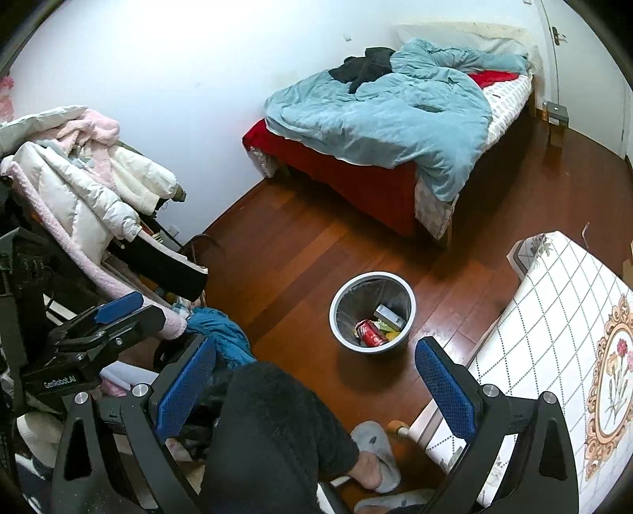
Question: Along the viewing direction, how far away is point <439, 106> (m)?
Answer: About 0.722m.

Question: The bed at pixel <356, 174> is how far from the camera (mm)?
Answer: About 968mm.

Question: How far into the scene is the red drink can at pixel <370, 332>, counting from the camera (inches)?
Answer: About 28.2in.

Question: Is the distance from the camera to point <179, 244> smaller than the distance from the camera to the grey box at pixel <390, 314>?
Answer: Nope.

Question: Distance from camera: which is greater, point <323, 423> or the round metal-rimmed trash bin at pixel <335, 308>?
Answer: The round metal-rimmed trash bin at pixel <335, 308>.

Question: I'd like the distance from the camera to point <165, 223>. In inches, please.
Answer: About 61.4in.

